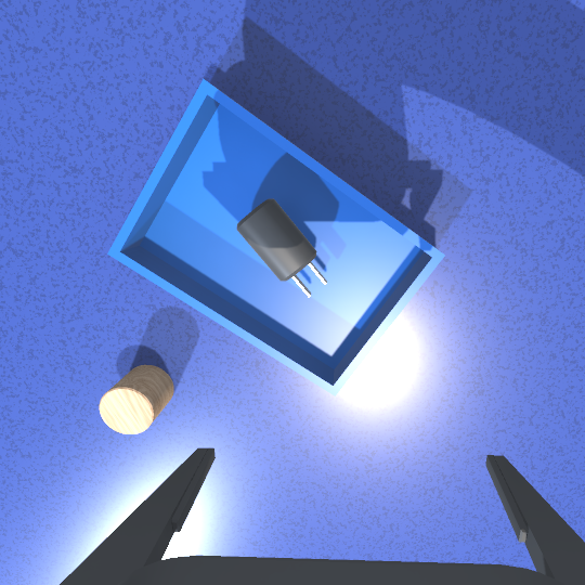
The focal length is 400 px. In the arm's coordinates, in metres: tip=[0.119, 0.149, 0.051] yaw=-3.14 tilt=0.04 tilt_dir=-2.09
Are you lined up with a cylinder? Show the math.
Cylinder: at (137, 400)
Going straight down, the gripper lands at: (348, 322)
Gap right in the picture: about -0.130 m
Gap up in the picture: about -0.043 m
Picture right, in the arm's axes = (cos(yaw), sin(yaw)) = (cos(-3.14), sin(-3.14)) = (-1.000, -0.002)
Picture up, in the arm's axes = (-sin(yaw), cos(yaw)) = (0.002, -1.000)
Move = gap right * picture right + gap up * picture up = -0.130 * (-1.000, -0.002) + (-0.043) * (0.002, -1.000) = (0.130, 0.043) m
New position = tip + move = (0.119, 0.149) + (0.130, 0.043) = (0.249, 0.192) m
Distance to move = sqrt(0.130^2 + 0.043^2) = 0.137 m
Lined up (within 0.02 m)? 0.137 >= 0.02, so no
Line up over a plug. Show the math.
Plug: at (278, 242)
Going straight down, the gripper lands at: (348, 322)
Gap right in the picture: about -0.040 m
Gap up in the picture: about 0.057 m
Picture right, in the arm's axes = (cos(yaw), sin(yaw)) = (cos(-3.14), sin(-3.14)) = (-1.000, -0.002)
Picture up, in the arm's axes = (-sin(yaw), cos(yaw)) = (0.002, -1.000)
Move = gap right * picture right + gap up * picture up = -0.040 * (-1.000, -0.002) + 0.057 * (0.002, -1.000) = (0.040, -0.057) m
New position = tip + move = (0.119, 0.149) + (0.040, -0.057) = (0.159, 0.092) m
Distance to move = sqrt(0.040^2 + (-0.057)^2) = 0.070 m
Lined up before the move (within 0.02 m)? 0.070 >= 0.02, so no
